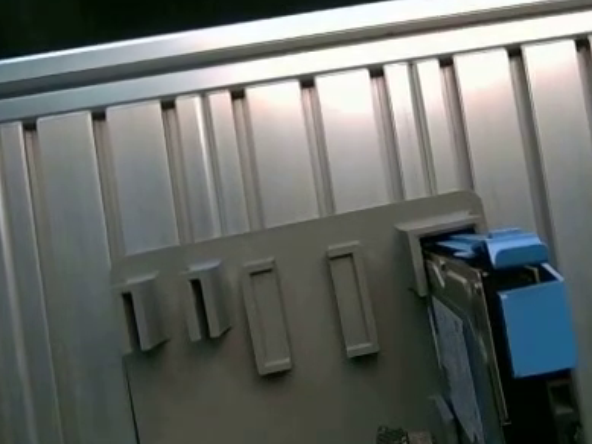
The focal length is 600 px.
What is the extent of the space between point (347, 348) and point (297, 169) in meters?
0.101

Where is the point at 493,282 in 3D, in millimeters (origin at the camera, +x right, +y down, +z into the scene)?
(60, 18, 177)

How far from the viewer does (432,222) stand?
0.310 meters

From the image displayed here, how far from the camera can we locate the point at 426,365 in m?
0.323

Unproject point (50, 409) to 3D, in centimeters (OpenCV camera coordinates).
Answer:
(-13.3, 10.3, 35.1)

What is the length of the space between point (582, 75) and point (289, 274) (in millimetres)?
200

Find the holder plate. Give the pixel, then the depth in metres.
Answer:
[276,415], 0.332 metres

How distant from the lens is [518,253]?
16.9 cm

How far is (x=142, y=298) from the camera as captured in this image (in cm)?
31.8

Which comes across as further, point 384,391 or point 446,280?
point 384,391

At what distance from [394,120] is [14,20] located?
44.69 inches

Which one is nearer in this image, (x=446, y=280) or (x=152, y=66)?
(x=446, y=280)

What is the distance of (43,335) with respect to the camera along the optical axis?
0.351 metres

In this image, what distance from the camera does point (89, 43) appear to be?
121.6cm

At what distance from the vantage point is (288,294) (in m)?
0.329

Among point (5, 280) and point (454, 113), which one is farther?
point (5, 280)

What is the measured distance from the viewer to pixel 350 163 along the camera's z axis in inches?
13.15

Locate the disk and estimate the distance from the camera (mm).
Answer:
(495, 339), 177 mm

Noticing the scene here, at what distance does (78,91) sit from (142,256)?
0.100m
